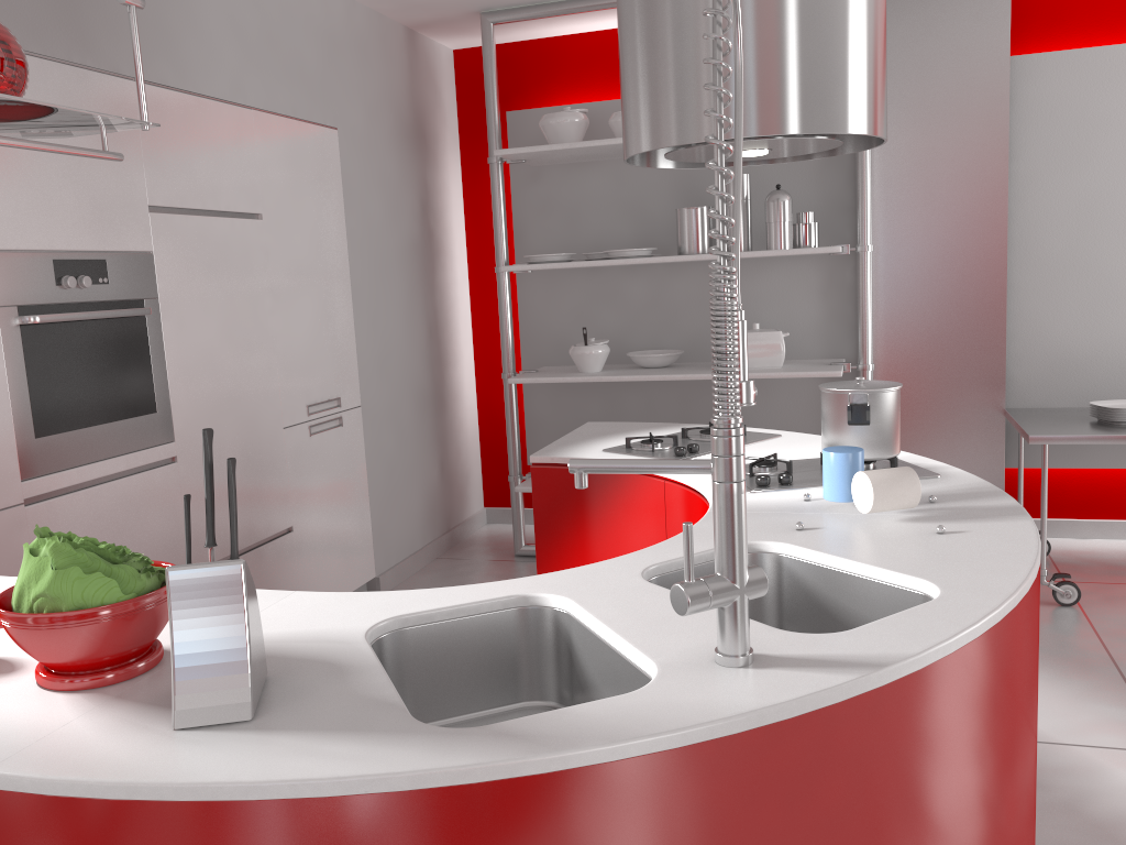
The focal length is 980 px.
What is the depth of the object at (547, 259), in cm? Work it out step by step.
Endpoints: (524, 259), (576, 258)
True size ≈ 24.0 cm
Apparent size = √((576 − 524)² + (259 − 258)²) = 52 px
Depth = focal length × true size ÷ apparent size = 980 × 24.0 ÷ 52 = 452.3 cm
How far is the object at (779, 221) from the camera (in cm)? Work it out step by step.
Endpoints: (779, 184), (779, 250)
True size ≈ 27.6 cm
Apparent size = 250 − 184 = 66 px
Depth = focal length × true size ÷ apparent size = 980 × 27.6 ÷ 66 = 409.8 cm
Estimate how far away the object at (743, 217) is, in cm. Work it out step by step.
Endpoints: (743, 174), (745, 252)
True size ≈ 33.8 cm
Apparent size = √((745 − 743)² + (252 − 174)²) = 78 px
Depth = focal length × true size ÷ apparent size = 980 × 33.8 ÷ 78 = 424.7 cm
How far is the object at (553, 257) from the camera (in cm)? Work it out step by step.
Endpoints: (523, 259), (576, 256)
True size ≈ 24.4 cm
Apparent size = √((576 − 523)² + (259 − 256)²) = 53 px
Depth = focal length × true size ÷ apparent size = 980 × 24.4 ÷ 53 = 451.2 cm
